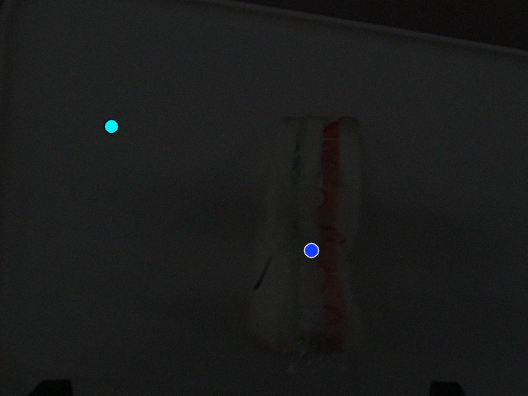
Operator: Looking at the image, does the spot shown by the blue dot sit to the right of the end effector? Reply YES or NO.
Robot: YES
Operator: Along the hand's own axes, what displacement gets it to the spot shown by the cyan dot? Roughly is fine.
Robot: left 101 mm, up 60 mm and forward 211 mm
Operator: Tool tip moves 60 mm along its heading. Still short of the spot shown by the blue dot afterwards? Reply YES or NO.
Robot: YES
